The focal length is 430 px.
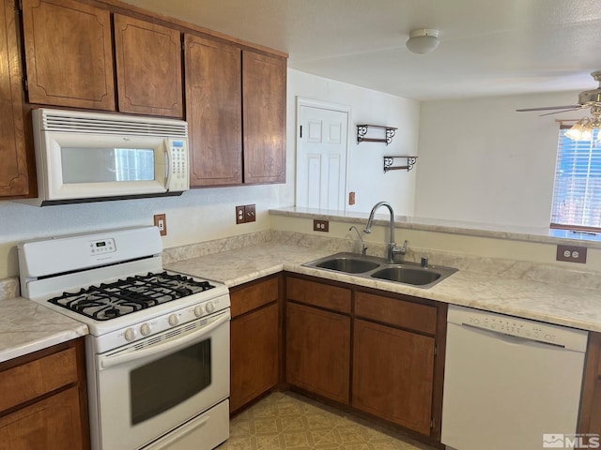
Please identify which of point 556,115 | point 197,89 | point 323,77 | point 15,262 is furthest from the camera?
point 556,115

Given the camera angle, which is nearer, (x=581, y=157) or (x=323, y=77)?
(x=323, y=77)

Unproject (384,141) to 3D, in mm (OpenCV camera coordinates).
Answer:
(911, -911, 4699)

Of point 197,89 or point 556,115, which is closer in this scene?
point 197,89

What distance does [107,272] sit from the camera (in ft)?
7.13

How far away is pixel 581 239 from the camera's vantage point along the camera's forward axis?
2.14 meters

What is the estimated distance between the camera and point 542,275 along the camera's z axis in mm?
2262

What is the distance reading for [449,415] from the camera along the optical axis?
6.94 feet

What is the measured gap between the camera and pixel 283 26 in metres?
2.32

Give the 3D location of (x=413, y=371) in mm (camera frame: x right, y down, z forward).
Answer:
(575, 747, 2203)

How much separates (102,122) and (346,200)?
106 inches

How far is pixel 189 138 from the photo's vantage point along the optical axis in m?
2.30

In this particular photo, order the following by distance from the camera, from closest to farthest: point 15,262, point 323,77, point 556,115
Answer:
point 15,262
point 323,77
point 556,115

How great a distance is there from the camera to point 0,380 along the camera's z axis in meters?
1.42

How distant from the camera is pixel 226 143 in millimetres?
2520

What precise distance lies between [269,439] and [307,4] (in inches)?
87.1

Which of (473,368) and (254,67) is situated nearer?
(473,368)

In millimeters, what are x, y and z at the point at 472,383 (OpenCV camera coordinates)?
(805, 744, 2025)

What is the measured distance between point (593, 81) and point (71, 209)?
13.8 ft

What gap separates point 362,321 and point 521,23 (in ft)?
5.76

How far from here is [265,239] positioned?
10.8 feet

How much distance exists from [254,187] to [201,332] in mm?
1408

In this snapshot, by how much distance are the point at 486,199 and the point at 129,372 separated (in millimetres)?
4518
